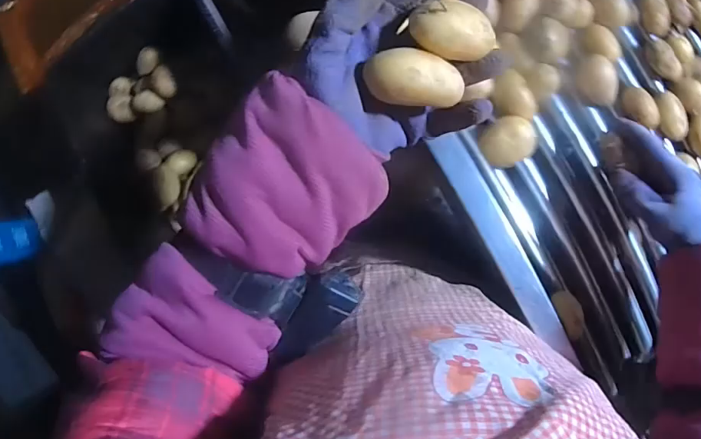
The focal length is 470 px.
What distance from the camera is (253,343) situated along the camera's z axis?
0.283 metres

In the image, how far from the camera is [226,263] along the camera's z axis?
28.0 centimetres

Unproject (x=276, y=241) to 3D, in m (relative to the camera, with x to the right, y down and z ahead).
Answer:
(-0.042, 0.013, 0.268)

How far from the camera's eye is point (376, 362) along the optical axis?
9.86 inches

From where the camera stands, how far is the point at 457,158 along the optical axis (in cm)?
38.3

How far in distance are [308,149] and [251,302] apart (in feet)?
0.336

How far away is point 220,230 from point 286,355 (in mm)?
110

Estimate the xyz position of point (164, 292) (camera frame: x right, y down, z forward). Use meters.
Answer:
(-0.113, 0.045, 0.269)

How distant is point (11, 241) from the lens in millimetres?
623

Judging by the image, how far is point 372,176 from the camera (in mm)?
280

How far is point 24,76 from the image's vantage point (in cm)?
60.9

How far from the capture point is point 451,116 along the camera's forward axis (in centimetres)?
28.7

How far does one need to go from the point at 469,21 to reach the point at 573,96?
24.0cm

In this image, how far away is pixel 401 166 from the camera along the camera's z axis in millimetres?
533

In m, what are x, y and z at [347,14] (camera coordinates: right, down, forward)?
(-0.001, -0.109, 0.236)
